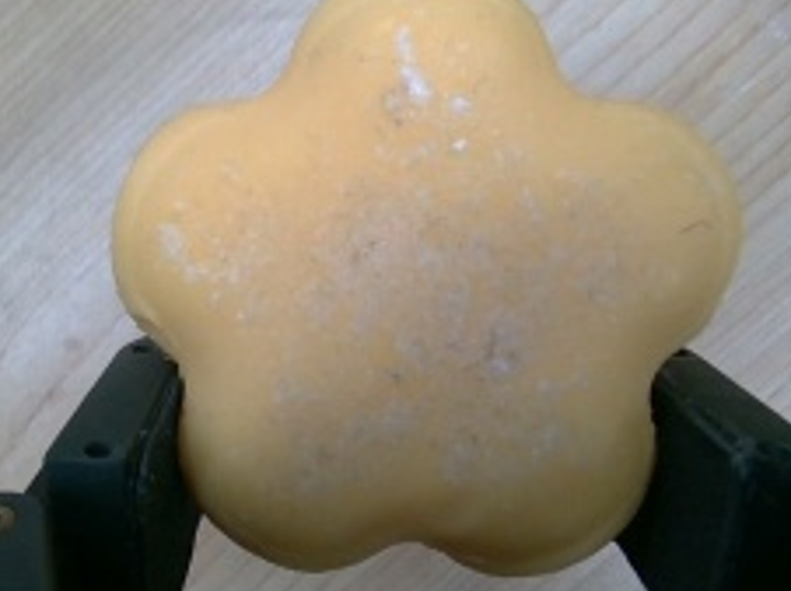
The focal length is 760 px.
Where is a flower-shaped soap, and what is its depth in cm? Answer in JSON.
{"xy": [428, 246], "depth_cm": 7.5}
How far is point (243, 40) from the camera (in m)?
0.15
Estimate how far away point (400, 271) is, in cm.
7.6
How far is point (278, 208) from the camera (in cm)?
7.7
